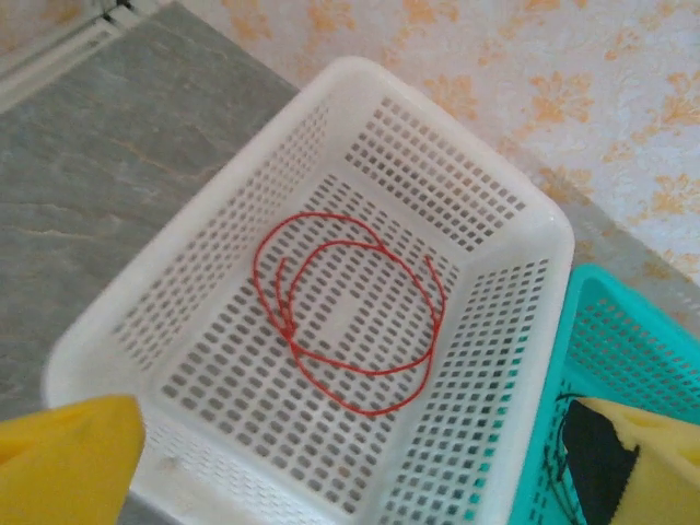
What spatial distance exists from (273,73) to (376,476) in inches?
16.10

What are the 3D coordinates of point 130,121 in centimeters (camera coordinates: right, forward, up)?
(-19.0, 38.0, 12.6)

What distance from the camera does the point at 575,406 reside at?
0.292ft

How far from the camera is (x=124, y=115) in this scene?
0.380 metres

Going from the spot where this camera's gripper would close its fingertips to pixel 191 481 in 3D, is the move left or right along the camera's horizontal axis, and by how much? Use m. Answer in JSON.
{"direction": "left", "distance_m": 0.077}

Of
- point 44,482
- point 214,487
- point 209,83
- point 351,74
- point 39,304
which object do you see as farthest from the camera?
point 209,83

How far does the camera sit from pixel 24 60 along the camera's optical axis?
387 millimetres

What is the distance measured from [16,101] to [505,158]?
0.438m

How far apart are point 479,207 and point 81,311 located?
347 millimetres

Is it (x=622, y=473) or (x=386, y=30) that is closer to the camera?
(x=622, y=473)

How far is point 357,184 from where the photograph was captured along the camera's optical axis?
1.436 feet

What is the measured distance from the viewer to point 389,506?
12.47 inches

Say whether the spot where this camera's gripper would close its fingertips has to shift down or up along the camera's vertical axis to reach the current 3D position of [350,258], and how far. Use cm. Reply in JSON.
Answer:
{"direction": "up", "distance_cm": 3.9}

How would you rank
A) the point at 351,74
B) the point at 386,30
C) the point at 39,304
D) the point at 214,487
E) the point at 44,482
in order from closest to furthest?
the point at 44,482
the point at 214,487
the point at 39,304
the point at 351,74
the point at 386,30

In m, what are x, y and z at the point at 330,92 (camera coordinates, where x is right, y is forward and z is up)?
(-0.011, 0.349, 0.139)

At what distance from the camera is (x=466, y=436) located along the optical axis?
0.308 metres

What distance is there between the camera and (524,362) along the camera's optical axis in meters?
0.315

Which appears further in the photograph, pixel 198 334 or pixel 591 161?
pixel 591 161

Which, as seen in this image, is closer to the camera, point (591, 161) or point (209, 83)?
point (591, 161)

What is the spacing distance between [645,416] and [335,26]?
41.1 centimetres

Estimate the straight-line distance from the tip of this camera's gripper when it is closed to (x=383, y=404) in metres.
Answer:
0.281

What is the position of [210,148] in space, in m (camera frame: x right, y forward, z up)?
(-0.125, 0.400, 0.108)

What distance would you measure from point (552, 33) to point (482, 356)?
0.259m

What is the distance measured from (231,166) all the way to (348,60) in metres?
0.154

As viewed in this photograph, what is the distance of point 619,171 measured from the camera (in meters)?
0.387

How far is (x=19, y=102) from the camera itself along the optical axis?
351mm

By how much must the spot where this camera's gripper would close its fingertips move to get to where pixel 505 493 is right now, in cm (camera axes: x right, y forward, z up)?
(9.8, 17.0, -10.7)
